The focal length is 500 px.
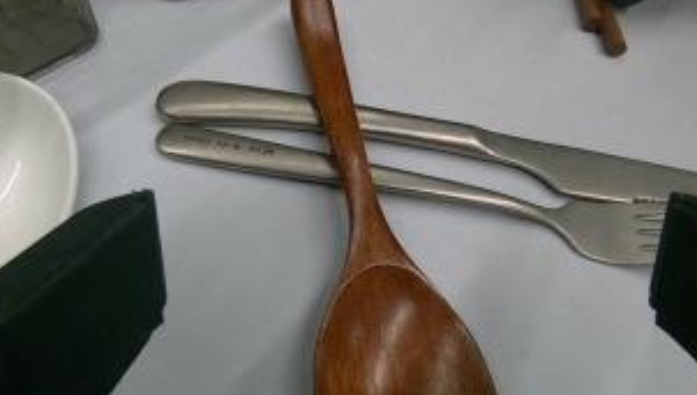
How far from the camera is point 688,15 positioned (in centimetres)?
24.3

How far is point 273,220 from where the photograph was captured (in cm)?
15.1

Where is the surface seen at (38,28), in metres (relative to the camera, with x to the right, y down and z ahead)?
(-0.102, -0.055, 0.164)

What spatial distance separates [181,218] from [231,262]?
2.1 centimetres

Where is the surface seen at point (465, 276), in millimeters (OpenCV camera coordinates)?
(34, 23, 147)

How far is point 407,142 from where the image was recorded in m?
0.17

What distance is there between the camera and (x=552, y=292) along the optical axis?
0.481 feet

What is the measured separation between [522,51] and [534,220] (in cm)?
8.8

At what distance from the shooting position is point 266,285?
5.48 inches

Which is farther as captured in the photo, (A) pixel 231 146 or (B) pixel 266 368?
(A) pixel 231 146

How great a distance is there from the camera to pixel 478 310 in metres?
0.14

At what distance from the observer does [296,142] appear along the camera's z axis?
16.9 centimetres

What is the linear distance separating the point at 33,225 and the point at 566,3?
0.782 feet

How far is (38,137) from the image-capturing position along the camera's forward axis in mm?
145

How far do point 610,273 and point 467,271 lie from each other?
0.04m

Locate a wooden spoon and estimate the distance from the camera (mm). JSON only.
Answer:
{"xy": [381, 289], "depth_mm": 126}

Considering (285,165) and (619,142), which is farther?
(619,142)

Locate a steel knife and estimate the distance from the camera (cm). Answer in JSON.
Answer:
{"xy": [520, 153], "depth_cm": 17.2}

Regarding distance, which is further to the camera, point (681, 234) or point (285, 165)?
point (285, 165)
